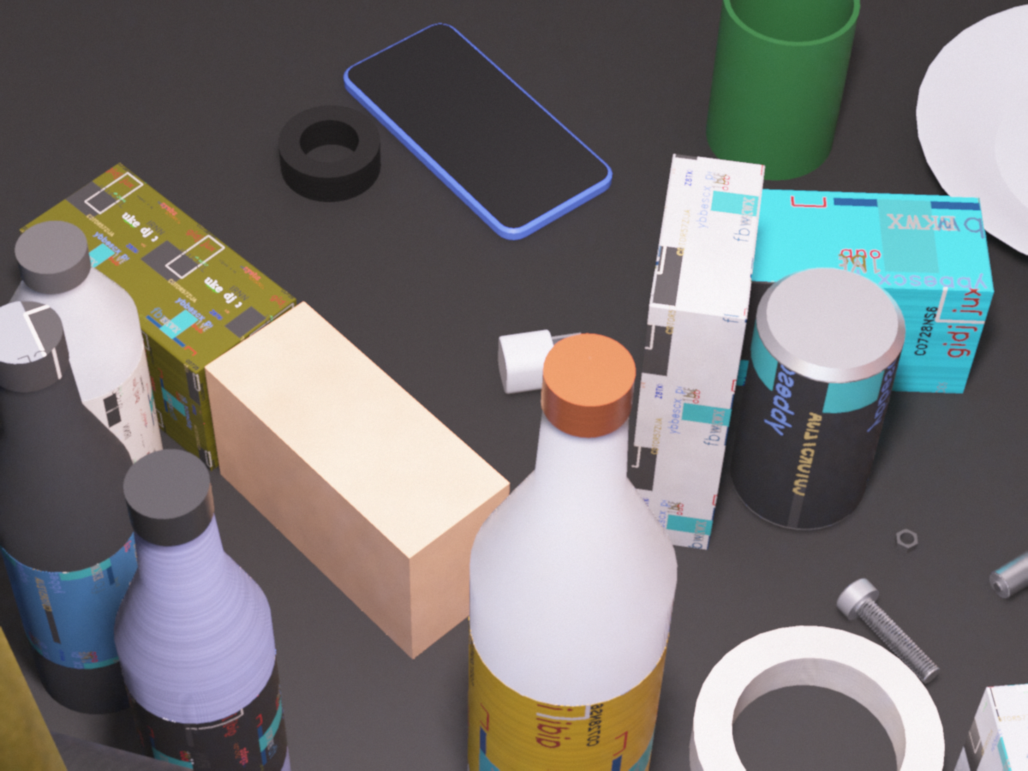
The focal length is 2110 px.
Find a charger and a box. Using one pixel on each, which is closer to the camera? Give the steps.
Charger: at (524, 359), depth ≈ 104.0 cm
Box: at (695, 341), depth ≈ 88.6 cm
Compare the depths: 88.6 < 104.0
Closer to the camera: box
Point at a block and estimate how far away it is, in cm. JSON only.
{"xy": [353, 474], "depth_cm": 92.5}
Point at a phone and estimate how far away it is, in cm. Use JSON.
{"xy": [478, 131], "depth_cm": 116.2}
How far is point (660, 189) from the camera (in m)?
1.149
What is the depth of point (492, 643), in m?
0.772
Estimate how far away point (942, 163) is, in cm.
113.6
